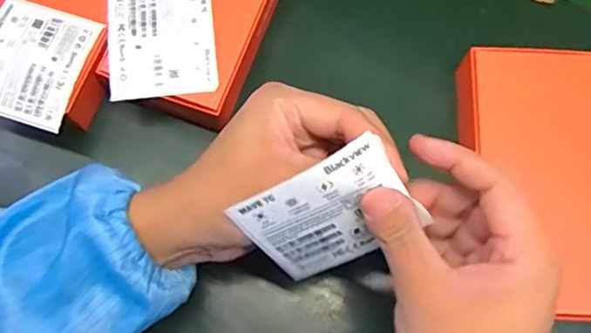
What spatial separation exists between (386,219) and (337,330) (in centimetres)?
15.2

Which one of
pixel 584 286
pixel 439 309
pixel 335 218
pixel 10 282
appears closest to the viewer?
pixel 439 309

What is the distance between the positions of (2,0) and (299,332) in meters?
0.32

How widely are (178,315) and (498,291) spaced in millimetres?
231

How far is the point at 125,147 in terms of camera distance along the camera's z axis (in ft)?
1.40

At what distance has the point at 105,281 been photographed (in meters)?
0.31

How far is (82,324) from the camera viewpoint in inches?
12.15

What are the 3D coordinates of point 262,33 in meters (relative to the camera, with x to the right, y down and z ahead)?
(-0.025, -0.100, 0.431)

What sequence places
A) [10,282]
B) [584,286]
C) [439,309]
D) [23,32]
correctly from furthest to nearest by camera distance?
[23,32] → [584,286] → [10,282] → [439,309]

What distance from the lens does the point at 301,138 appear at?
0.30 meters

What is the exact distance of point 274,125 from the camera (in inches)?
11.27

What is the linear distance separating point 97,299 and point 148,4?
20.7 cm

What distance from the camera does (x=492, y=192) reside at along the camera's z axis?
265 millimetres

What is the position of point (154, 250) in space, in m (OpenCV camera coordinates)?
(-0.075, 0.045, 0.306)

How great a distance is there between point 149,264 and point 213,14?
0.611 feet

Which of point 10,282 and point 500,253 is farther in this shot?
point 10,282

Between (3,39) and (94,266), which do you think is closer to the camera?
(94,266)

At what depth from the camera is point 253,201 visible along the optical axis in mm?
271

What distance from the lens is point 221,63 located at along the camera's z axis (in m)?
0.39

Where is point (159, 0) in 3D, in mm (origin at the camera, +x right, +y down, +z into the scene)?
(-96, -117, 404)

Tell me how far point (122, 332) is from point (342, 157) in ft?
0.54

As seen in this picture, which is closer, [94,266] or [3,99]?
[94,266]

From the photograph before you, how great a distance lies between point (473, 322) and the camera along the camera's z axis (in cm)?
25.1
